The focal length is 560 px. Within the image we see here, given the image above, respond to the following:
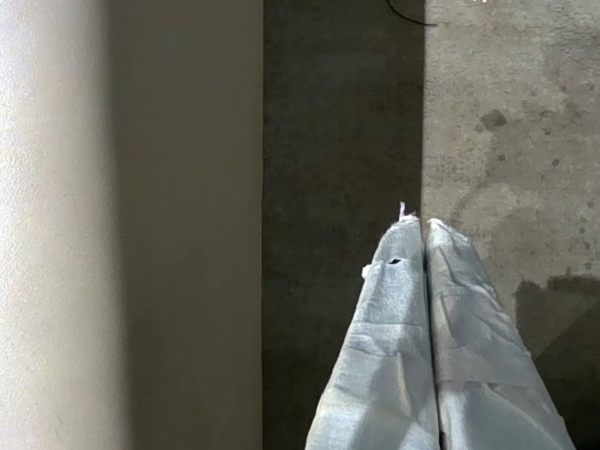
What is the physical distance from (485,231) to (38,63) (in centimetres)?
47.4

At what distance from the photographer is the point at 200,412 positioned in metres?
0.230

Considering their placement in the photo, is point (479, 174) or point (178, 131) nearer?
point (178, 131)

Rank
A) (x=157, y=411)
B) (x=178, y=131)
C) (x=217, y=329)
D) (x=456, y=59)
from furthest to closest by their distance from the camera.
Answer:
(x=456, y=59) > (x=217, y=329) > (x=178, y=131) > (x=157, y=411)

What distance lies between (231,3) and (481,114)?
0.326 metres

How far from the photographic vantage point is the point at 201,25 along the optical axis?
23.9 centimetres

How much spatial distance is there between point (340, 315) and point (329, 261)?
0.057 meters

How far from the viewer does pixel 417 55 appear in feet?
1.807

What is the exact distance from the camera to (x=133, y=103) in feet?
0.564

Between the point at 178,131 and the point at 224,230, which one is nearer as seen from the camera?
the point at 178,131

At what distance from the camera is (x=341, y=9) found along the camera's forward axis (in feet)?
1.837

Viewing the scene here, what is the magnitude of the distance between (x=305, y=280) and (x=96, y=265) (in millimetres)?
426

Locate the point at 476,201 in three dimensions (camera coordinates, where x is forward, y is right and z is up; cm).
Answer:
(54.9, 17.7, 2.3)

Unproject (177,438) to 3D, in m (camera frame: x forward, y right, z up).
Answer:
(0.202, -0.043, -0.077)

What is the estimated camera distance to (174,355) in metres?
0.200

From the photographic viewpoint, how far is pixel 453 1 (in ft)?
1.781

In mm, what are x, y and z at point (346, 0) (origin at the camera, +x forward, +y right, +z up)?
(559, 46, 216)

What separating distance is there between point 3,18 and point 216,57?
12.0cm

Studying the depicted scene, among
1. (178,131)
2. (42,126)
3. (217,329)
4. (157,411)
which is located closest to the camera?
(42,126)

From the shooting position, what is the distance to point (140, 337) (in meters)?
0.175

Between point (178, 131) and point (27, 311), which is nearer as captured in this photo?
point (27, 311)

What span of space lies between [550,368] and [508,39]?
335mm

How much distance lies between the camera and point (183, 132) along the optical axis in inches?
8.43
